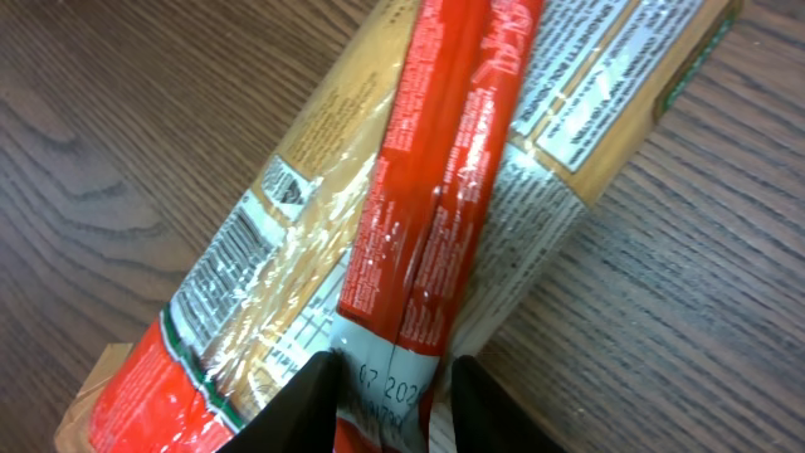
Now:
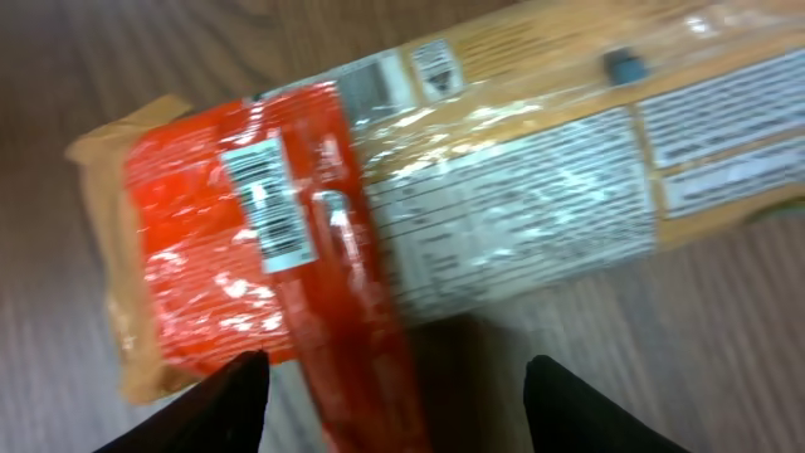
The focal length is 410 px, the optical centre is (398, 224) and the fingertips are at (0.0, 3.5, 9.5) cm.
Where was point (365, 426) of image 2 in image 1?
out of view
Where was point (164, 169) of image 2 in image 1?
[119, 424]
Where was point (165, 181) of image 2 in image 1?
[124, 436]
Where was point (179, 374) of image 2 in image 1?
out of view
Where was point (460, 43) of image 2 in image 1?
[290, 150]
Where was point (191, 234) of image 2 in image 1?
out of view
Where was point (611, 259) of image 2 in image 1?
[553, 242]
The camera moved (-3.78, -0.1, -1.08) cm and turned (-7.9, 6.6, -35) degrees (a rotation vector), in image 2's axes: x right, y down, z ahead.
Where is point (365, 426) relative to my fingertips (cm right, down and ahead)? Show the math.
Same point in image 1: out of view, so can't triangulate
Depth ≈ 10.6 cm
Right of the camera = (x − centre x) × depth / focal length = (365 − 398) × 10.6 / 410 = -0.9 cm
Down from the camera = (y − centre y) × depth / focal length = (426 − 224) × 10.6 / 410 = 5.2 cm
From the fingertips = (right, down, depth) − fingertips = (-0.9, 5.2, 10.6) − (0.0, 3.5, 9.5) = (-0.9, 1.7, 1.1) cm
Between the fingers? no
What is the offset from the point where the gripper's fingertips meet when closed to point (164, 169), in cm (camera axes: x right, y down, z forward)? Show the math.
Same point in image 1: (119, 424)
Lens distortion: small
With the camera's turn undone = (119, 424) rotated by (7.9, -6.6, 35) degrees = (0, 158)
Shift in x = 0 − 164 = -164 px
Pixels from centre = 0 − 398 = -398 px
Depth = (focal length × move right − pixels from centre × move ahead) / shift = (410 × (-3.78) − (-398) × (-1.08)) / (-164) = (-1549.8 − 429.84) / (-164) = -1979.64 / (-164) = 12.1 cm
Right of the camera = (x − centre x) × depth / focal length = (164 − 398) × 12.1 / 410 = -6.9 cm
Down from the camera = (y − centre y) × depth / focal length = (169 − 224) × 12.1 / 410 = -1.6 cm
From the fingertips = (right, down, depth) − fingertips = (-6.9, -1.6, 12.1) − (0.0, 3.5, 9.5) = (-6.9, -5.1, 2.6) cm
Between the fingers? no
